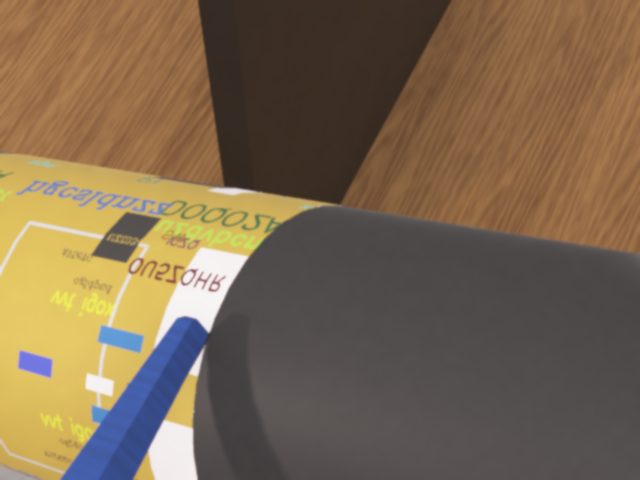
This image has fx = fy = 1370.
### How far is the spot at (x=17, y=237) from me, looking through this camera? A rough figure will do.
About 346 mm

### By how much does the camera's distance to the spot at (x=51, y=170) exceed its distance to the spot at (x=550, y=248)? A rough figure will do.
About 83 mm

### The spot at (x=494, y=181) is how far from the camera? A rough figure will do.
About 1866 mm

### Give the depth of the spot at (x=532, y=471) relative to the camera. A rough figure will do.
About 255 mm

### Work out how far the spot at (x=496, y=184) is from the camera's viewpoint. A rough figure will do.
About 1863 mm

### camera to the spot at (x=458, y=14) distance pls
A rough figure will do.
About 2043 mm

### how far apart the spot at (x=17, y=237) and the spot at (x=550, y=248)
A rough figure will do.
About 138 mm

